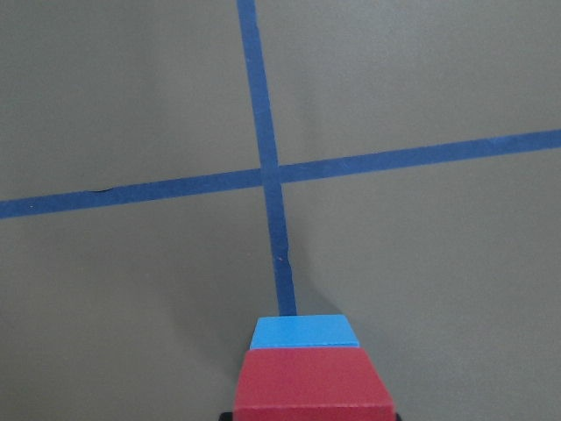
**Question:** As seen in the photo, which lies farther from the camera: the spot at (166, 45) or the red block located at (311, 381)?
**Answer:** the spot at (166, 45)

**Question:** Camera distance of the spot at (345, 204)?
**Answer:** 22.7 cm

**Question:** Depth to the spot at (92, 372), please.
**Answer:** 23.2 cm

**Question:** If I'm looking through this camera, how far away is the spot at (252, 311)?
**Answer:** 22.9 cm

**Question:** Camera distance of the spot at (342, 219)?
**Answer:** 22.7 cm

